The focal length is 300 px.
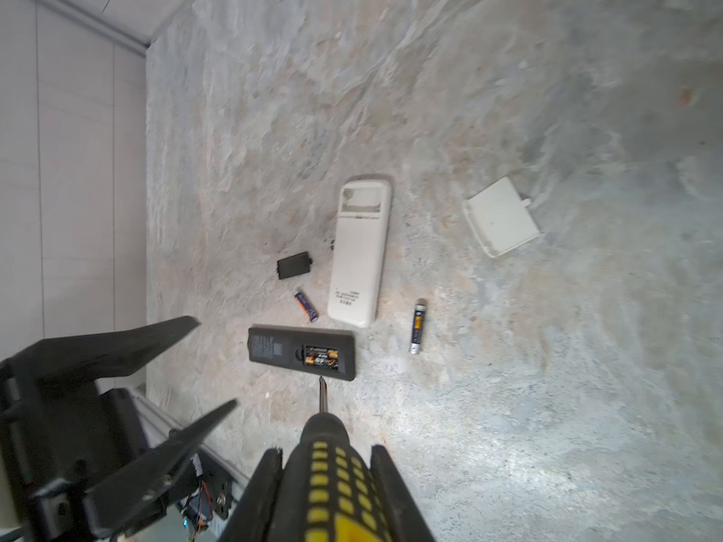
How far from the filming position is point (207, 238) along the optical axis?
18.88 inches

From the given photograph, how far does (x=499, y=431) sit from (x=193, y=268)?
1.623 ft

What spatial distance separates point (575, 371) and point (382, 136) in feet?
0.795

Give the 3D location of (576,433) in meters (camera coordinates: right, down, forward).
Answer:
(0.147, 0.107, 0.230)

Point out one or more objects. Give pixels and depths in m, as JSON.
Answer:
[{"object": "small black cover", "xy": [293, 265], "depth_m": 0.371}, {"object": "screwdriver", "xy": [328, 483], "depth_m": 0.064}, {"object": "white remote", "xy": [362, 251], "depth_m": 0.301}, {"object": "purple battery", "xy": [306, 306], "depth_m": 0.353}]

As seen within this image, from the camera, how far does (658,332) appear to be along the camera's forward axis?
213 millimetres

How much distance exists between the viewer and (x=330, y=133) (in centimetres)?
34.8

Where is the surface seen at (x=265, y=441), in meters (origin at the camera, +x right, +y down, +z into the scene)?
(-0.137, 0.225, 0.398)

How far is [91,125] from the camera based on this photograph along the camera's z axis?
577mm

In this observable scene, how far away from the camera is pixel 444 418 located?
0.902 ft

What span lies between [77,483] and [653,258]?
1.127ft

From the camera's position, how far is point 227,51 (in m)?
0.453

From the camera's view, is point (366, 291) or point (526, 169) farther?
point (366, 291)

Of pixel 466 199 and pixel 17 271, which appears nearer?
pixel 466 199

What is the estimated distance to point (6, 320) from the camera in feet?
1.546

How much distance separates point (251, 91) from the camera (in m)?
0.421

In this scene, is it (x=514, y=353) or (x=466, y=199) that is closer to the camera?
(x=514, y=353)

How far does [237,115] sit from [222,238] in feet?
0.557
